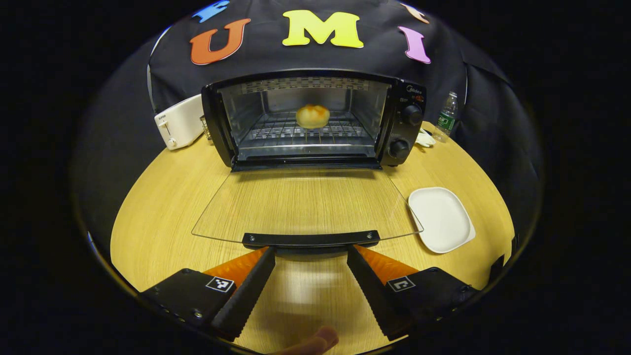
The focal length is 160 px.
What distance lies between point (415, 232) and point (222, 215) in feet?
0.939

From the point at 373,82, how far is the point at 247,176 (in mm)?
268

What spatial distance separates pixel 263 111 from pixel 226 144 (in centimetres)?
19.7

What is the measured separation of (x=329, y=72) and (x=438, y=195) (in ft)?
0.955

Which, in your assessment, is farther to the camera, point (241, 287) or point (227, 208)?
point (227, 208)

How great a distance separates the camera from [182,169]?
0.936ft

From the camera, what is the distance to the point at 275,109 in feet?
1.211

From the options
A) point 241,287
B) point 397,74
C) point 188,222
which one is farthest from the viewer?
point 397,74

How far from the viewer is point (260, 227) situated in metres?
0.196

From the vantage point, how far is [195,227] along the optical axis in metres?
0.187

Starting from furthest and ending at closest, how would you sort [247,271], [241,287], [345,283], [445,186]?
1. [445,186]
2. [345,283]
3. [247,271]
4. [241,287]

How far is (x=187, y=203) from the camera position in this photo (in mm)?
218

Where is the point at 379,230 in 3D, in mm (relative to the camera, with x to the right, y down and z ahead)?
(90, 75, 190)

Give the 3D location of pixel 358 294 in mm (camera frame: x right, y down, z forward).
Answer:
(51, 144, 129)

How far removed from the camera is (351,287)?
0.448 ft

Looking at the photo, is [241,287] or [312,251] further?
[312,251]

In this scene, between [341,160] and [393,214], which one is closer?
[393,214]

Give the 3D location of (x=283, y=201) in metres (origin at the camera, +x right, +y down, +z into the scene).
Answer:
(-0.044, 0.033, 0.229)

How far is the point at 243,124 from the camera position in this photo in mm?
260

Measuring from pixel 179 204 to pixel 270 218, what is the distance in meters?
0.194

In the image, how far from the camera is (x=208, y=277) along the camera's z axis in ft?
0.214

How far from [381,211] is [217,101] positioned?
0.301 meters

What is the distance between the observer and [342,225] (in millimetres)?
198
